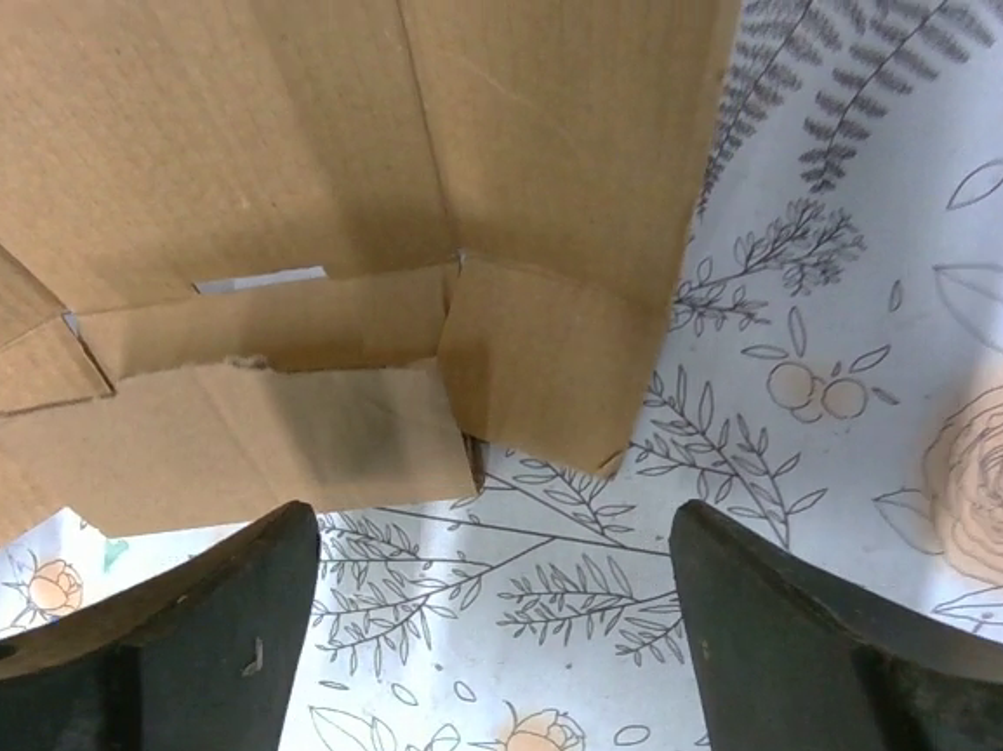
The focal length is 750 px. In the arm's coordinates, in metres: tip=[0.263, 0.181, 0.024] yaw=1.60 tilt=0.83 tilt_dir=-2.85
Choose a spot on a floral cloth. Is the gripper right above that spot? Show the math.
Floral cloth: at (937, 395)
Where the gripper would land: (520, 499)
Error right in the image ~ 0.084 m
Error up in the image ~ 0.024 m
Image right, in the arm's axes = (cos(yaw), sin(yaw)) = (cos(1.60), sin(1.60)) = (-0.029, 1.000)
Image up, in the arm's axes = (-sin(yaw), cos(yaw)) = (-1.000, -0.029)
Move = error right * image right + error up * image up = 0.084 * (-0.029, 1.000) + 0.024 * (-1.000, -0.029) = (-0.026, 0.083) m
Goal = tip + move = (0.263, 0.181) + (-0.026, 0.083) = (0.237, 0.264) m
Length of the move = sqrt((-0.026)**2 + 0.083**2) = 0.087 m
Lined up (within 0.02 m)? 0.087 >= 0.02, so no
